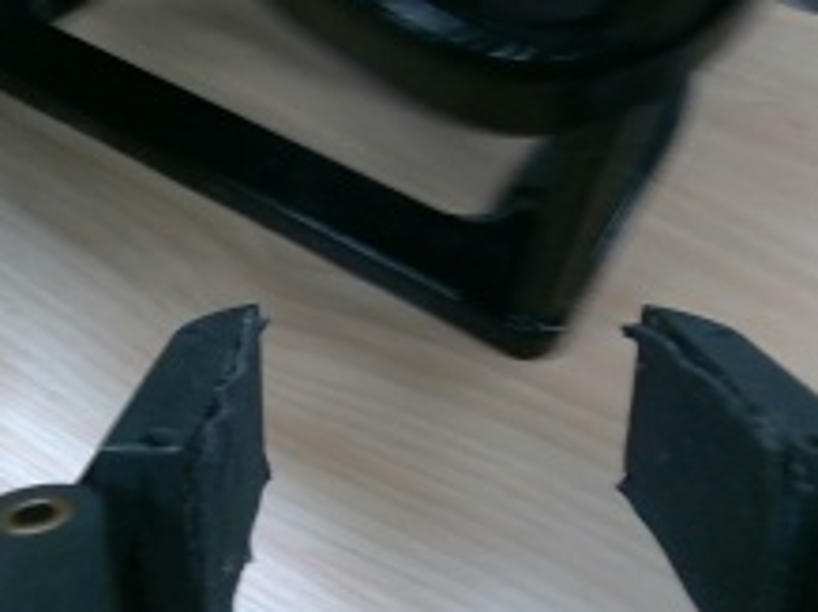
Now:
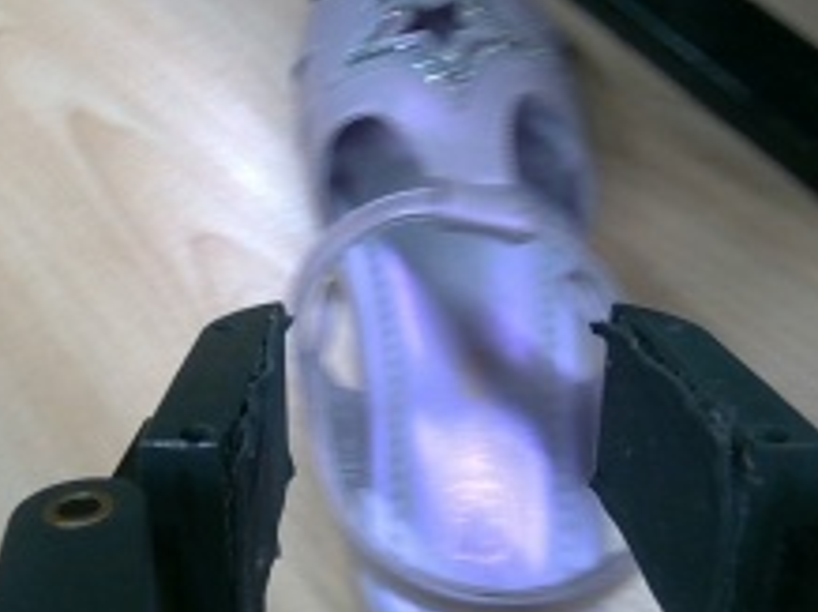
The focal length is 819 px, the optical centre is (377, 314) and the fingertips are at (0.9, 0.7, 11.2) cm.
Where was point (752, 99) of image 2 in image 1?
[381, 257]
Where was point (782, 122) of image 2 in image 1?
[406, 269]
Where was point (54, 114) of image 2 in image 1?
out of view
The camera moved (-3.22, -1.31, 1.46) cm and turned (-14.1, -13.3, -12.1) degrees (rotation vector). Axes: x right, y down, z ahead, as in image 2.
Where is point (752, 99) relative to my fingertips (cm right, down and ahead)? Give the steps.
Same point in image 1: (381, 257)
Lens distortion: small
With the camera's turn undone = (381, 257) rotated by (14.1, 13.3, 12.1) degrees = (615, 66)
Parallax in x = 615 - 752 = -137 px
Pixels from centre = 615 - 377 = 238 px
Depth = (focal length * move right - pixels from centre * move ahead) / parallax = (819 * (-3.22) - 238 * 1.46) / (-137) = (-2637.18 - 347.48) / (-137) = -2984.66 / (-137) = 21.8 cm
Right of the camera = (x - centre x) * depth / focal length = (752 - 377) * 21.8 / 819 = 10.0 cm
Down from the camera = (y - centre y) * depth / focal length = (99 - 314) * 21.8 / 819 = -5.7 cm
Offset = (right, down, depth) - fingertips = (10.0, -5.7, 21.8) - (0.9, 0.7, 11.2) = (9.1, -6.4, 10.6) cm
Would closing now pinch that exact spot? no
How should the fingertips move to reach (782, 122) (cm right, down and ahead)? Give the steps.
Same point in image 1: (406, 269)
Lens distortion: small
With the camera's turn undone = (406, 269) rotated by (14.1, 13.3, 12.1) degrees = (639, 84)
Parallax in x = 639 - 782 = -143 px
Pixels from centre = 639 - 377 = 262 px
Depth = (focal length * move right - pixels from centre * move ahead) / parallax = (819 * (-3.22) - 262 * 1.46) / (-143) = (-2637.18 - 382.52) / (-143) = -3019.7 / (-143) = 21.1 cm
Right of the camera = (x - centre x) * depth / focal length = (782 - 377) * 21.1 / 819 = 10.4 cm
Down from the camera = (y - centre y) * depth / focal length = (122 - 314) * 21.1 / 819 = -4.9 cm
Offset = (right, down, depth) - fingertips = (10.4, -4.9, 21.1) - (0.9, 0.7, 11.2) = (9.5, -5.6, 9.9) cm
Would closing now pinch that exact spot? no
